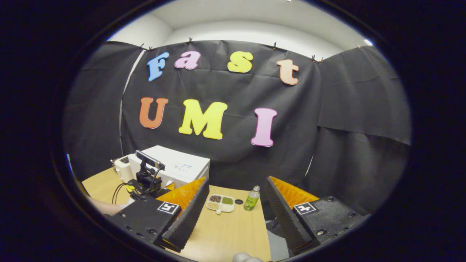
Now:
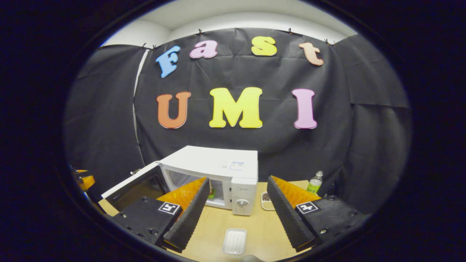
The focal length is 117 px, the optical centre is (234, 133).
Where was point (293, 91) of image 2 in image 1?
[256, 110]
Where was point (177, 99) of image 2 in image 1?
[157, 103]
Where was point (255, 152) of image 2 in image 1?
[208, 160]
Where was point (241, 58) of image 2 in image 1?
[217, 72]
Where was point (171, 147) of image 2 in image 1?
[146, 144]
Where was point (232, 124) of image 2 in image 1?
[197, 133]
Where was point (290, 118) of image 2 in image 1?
[248, 134]
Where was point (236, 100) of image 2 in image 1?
[203, 112]
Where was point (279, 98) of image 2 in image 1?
[242, 114]
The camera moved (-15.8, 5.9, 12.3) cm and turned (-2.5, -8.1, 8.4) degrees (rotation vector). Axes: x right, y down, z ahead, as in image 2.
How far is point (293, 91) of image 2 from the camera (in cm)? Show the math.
Same point in image 1: (256, 110)
Lens distortion: too large to triangulate
Depth ≈ 67.7 cm
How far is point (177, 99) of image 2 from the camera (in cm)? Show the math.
Same point in image 1: (157, 103)
Lens distortion: too large to triangulate
Depth ≈ 78.3 cm
